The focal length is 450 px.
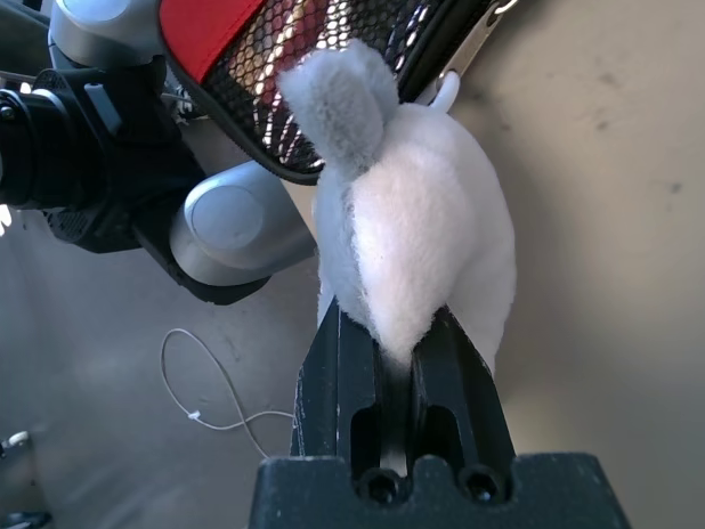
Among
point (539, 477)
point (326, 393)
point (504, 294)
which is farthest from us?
point (504, 294)

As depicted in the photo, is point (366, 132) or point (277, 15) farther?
point (277, 15)

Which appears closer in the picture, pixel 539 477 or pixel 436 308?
pixel 539 477

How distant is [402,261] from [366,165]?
22 mm

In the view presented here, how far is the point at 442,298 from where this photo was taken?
98 mm

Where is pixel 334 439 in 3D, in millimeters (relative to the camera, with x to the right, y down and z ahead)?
(-3, 29, 73)

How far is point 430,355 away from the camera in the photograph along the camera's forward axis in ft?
0.293

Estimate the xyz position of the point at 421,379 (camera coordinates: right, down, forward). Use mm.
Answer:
(13, 22, 84)

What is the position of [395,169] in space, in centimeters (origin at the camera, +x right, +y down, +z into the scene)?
(0.9, -2.0, 9.6)

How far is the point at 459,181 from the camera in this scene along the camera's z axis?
0.101 meters

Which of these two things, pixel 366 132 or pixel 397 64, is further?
pixel 397 64

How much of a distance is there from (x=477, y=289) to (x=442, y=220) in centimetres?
2.5

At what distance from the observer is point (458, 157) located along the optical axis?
0.103 metres

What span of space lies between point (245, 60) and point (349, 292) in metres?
0.102

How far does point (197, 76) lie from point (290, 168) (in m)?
0.048

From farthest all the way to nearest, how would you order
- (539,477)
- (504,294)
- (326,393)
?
(504,294)
(326,393)
(539,477)

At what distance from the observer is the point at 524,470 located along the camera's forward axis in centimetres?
6.1

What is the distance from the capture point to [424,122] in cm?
10.4

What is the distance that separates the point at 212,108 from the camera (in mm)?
159

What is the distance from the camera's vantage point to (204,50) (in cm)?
15.8

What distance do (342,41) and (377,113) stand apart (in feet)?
0.189

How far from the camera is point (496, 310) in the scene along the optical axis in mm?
117

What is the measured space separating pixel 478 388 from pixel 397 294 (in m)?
0.024
